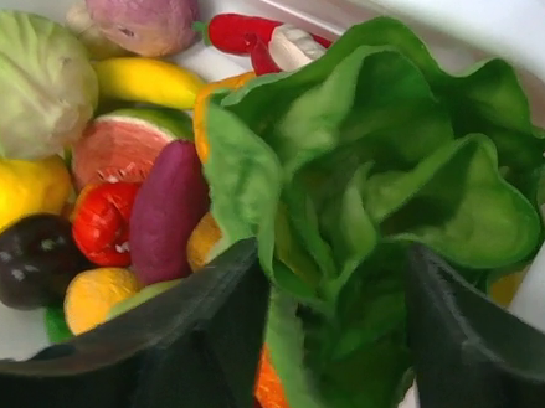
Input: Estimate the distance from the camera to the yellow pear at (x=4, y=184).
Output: Around 402 mm
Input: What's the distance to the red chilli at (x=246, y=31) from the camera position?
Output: Around 331 mm
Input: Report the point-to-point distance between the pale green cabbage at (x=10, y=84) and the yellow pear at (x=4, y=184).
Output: Around 93 mm
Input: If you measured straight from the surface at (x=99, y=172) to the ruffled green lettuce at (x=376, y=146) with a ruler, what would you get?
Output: Around 318 mm
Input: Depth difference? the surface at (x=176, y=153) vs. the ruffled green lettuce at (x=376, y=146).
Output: Around 182 mm
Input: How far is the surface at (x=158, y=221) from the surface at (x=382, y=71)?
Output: Around 230 mm
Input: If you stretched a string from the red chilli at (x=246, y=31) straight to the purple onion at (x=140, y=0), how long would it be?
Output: Around 70 mm
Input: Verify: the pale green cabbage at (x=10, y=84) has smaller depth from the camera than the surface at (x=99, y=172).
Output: Yes
